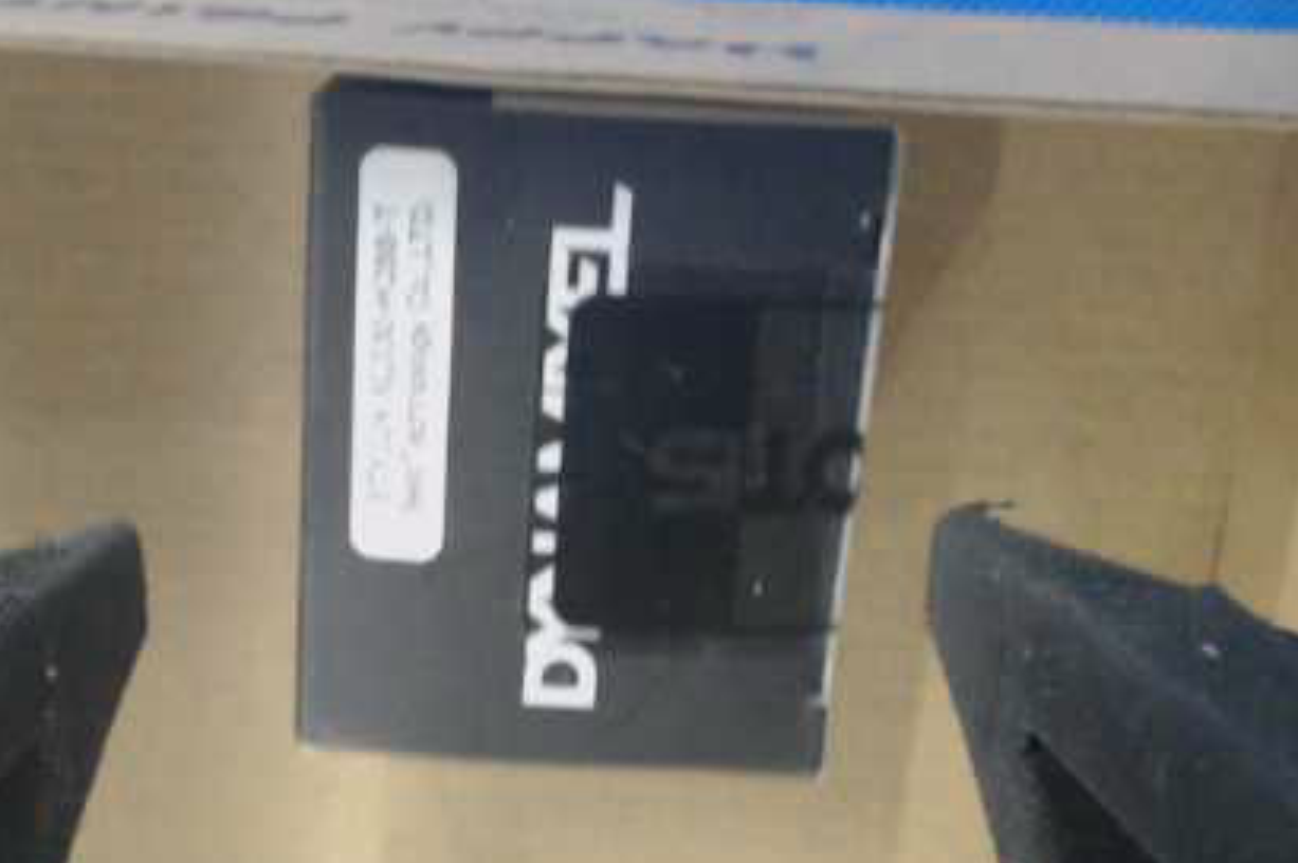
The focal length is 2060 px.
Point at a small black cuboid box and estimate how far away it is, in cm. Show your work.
Location: (595, 315)
Endpoints: (306, 411), (860, 450)
Span in pixels = √((860 − 306)² + (450 − 411)²) = 555 px
True span ≈ 4.5 cm
Distance = focal length × true span / span in pixels = 2060 × 4.5 / 555 = 16.7 cm
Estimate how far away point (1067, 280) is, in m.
0.212
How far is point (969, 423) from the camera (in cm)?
21.8
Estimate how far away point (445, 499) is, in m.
0.169
